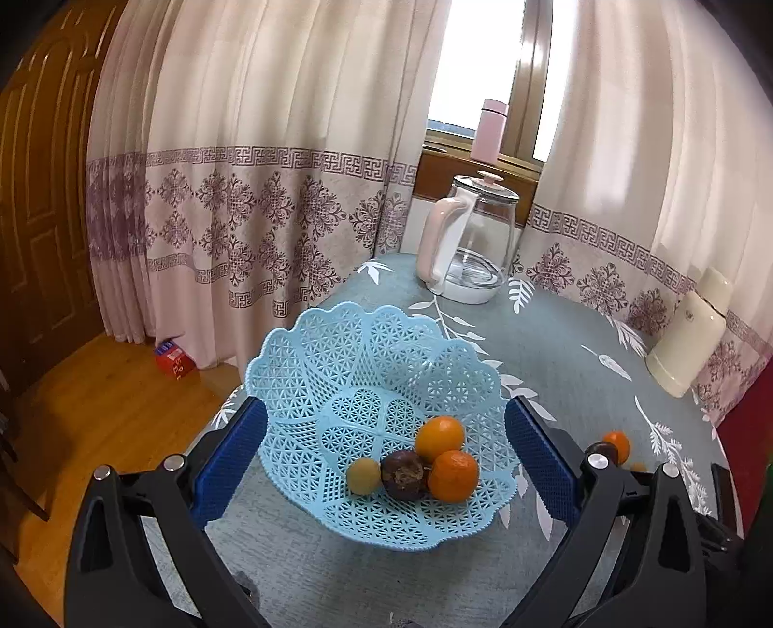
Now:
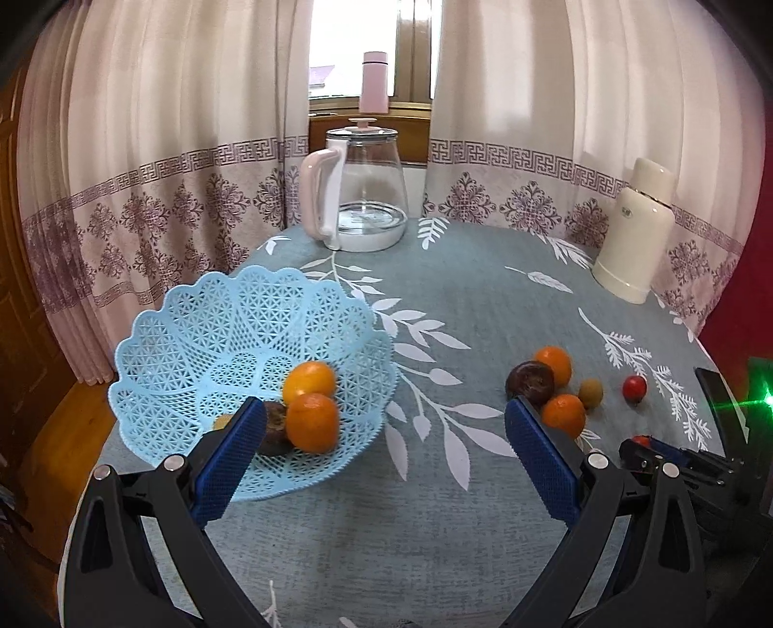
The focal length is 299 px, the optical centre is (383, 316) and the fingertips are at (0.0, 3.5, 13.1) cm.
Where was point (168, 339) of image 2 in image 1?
[293, 362]
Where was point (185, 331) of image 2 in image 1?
[311, 357]
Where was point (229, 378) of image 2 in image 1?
[354, 414]
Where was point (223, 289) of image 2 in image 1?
[356, 321]
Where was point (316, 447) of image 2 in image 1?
[454, 499]
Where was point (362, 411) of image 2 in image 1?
[486, 469]
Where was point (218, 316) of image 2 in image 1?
[345, 347]
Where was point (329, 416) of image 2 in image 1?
[470, 474]
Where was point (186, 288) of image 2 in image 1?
[319, 311]
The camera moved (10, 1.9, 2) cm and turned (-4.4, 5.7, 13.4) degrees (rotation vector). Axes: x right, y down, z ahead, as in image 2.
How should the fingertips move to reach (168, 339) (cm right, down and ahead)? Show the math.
Same point in image 1: (293, 362)
Lens distortion: too large to triangulate
Depth by eye ≈ 21.2 cm
Right of the camera ≈ -18.9 cm
Down from the camera ≈ 2.0 cm
Offset = (right, down, depth) - fingertips = (-18.9, 2.0, 21.2) - (0.0, 3.5, 13.1) = (-18.9, -1.5, 8.1) cm
Between the fingers? no
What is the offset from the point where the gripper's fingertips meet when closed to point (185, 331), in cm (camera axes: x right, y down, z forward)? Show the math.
Same point in image 1: (311, 357)
Lens distortion: too large to triangulate
Depth by eye ≈ 22.9 cm
Right of the camera ≈ -18.1 cm
Down from the camera ≈ 1.4 cm
Offset = (right, down, depth) - fingertips = (-18.1, 1.4, 22.9) - (0.0, 3.5, 13.1) = (-18.1, -2.1, 9.8) cm
Between the fingers? no
